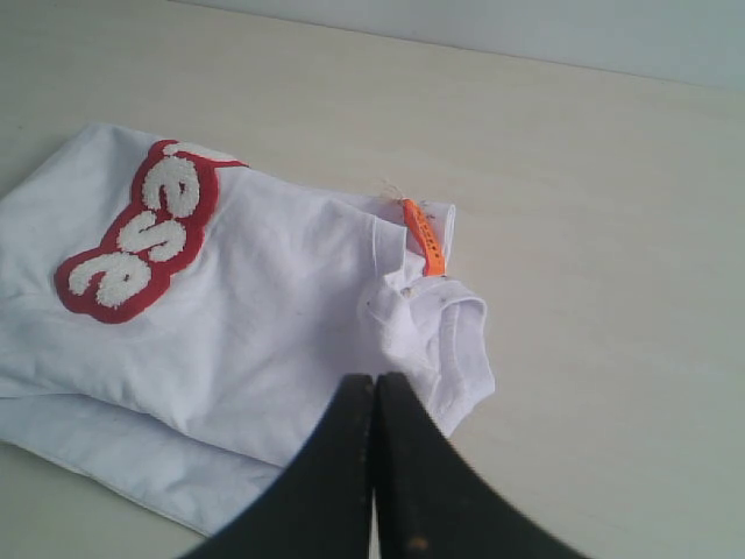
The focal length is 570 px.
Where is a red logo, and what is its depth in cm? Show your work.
Pixel: (110, 282)
Edge pixels: (87, 313), (212, 152)
Size in the image = sqrt((212 - 87)**2 + (313 - 152)**2) = 204 px
True size ~ 12.6 cm
Depth = focal length * true size / size in the image = 570 * 12.6 / 204 = 35.2 cm
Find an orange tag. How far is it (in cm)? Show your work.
Pixel: (414, 218)
Edge pixels: (410, 200), (437, 274)
Size in the image = sqrt((437 - 410)**2 + (274 - 200)**2) = 79 px
True size ~ 5.1 cm
Depth = focal length * true size / size in the image = 570 * 5.1 / 79 = 36.8 cm
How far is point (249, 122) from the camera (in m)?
0.490
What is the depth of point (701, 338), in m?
0.335
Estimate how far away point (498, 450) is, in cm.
29.6
